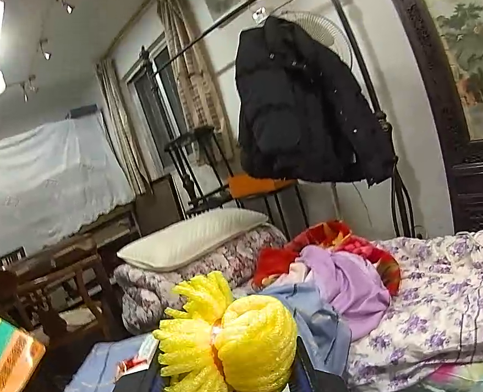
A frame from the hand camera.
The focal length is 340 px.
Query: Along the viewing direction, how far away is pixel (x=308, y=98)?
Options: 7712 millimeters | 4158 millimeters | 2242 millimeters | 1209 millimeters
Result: 1209 millimeters
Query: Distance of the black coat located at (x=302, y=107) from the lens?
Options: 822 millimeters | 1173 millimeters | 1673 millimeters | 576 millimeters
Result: 1173 millimeters
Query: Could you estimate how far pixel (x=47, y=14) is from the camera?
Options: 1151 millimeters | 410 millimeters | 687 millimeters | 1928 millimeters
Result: 1928 millimeters
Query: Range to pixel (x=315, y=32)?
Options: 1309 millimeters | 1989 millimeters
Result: 1309 millimeters
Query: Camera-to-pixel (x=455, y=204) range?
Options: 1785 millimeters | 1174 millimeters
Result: 1174 millimeters
